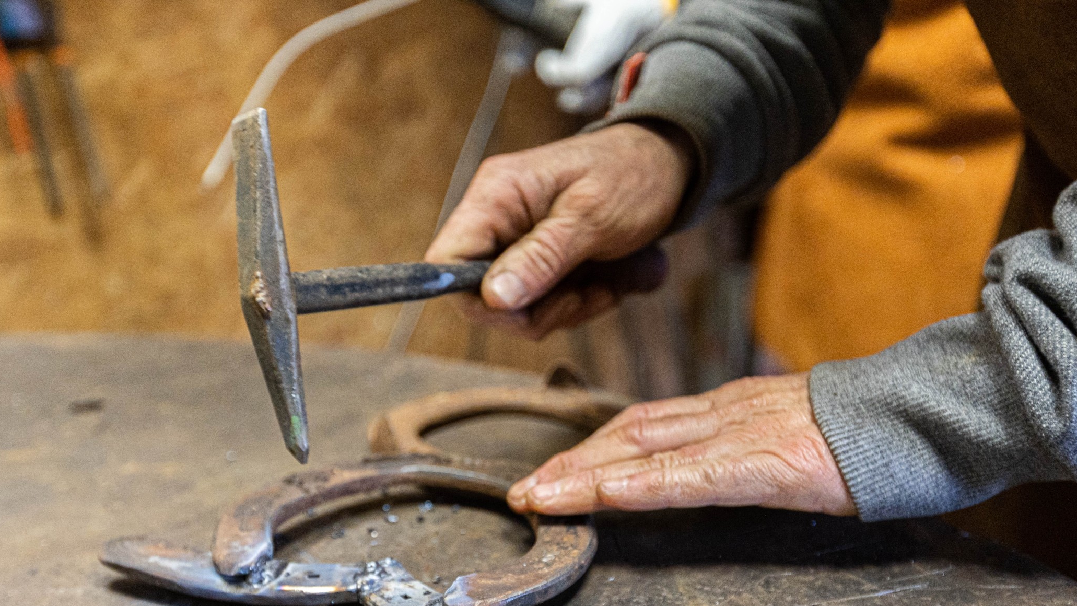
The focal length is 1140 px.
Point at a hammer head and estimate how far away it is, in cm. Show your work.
Position in the image: (268, 278)
Opposite edges: (245, 114), (300, 461)
Apparent size = sqrt((300 - 245)**2 + (461 - 114)**2) = 351 px
Physical size ~ 14.2 cm
Distance = focal length * physical size / apparent size = 1140 * 14.2 / 351 = 46.1 cm
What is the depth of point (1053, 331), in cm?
45.6
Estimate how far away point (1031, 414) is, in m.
0.46
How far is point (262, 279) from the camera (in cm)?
46.1
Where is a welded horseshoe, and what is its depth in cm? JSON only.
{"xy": [390, 605], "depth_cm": 47.3}
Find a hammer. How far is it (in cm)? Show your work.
Position in the image: (338, 285)
Opposite edges: (240, 273), (659, 285)
Apparent size = sqrt((659 - 240)**2 + (285 - 273)**2) = 419 px
Physical size ~ 17.3 cm
Distance = focal length * physical size / apparent size = 1140 * 17.3 / 419 = 47.1 cm
